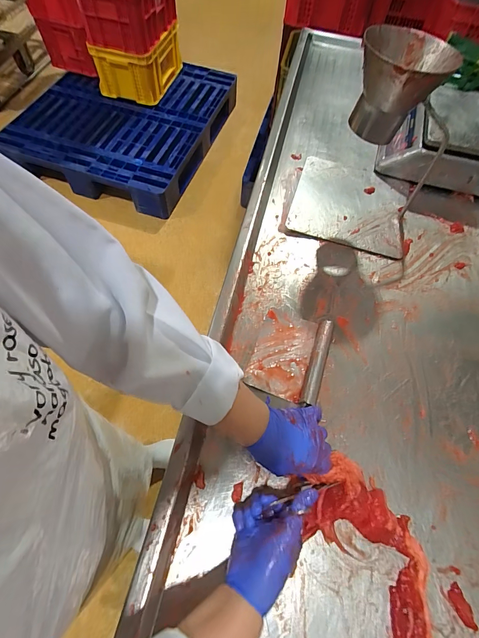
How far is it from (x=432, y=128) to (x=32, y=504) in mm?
893

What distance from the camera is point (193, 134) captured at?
1846mm

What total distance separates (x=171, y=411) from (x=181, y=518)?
93.4 centimetres

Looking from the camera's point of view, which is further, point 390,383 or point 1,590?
point 390,383

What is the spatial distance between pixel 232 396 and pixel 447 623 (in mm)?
397

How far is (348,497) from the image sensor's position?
1.406 ft

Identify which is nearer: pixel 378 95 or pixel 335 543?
pixel 335 543

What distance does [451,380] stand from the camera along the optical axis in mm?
545

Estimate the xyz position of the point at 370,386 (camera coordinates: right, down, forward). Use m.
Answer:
(0.216, 0.112, 0.535)

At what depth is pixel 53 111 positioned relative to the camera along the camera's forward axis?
2.13 meters

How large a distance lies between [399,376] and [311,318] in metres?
0.17

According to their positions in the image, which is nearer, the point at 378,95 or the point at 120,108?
the point at 378,95

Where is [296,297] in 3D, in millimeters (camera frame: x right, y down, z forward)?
(107, -40, 612)

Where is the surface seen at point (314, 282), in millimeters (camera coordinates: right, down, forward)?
(146, -72, 632)

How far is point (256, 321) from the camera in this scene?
0.59 metres

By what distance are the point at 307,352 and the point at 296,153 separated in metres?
0.53

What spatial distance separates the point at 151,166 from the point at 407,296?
59.50 inches

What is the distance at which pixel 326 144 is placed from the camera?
832mm

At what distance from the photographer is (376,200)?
2.432 feet

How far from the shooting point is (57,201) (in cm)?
24.0

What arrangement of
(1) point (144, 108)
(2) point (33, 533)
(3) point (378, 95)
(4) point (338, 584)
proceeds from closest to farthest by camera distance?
1. (2) point (33, 533)
2. (4) point (338, 584)
3. (3) point (378, 95)
4. (1) point (144, 108)

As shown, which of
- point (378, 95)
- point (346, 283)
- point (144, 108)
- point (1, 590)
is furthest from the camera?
point (144, 108)

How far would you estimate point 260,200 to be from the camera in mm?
721
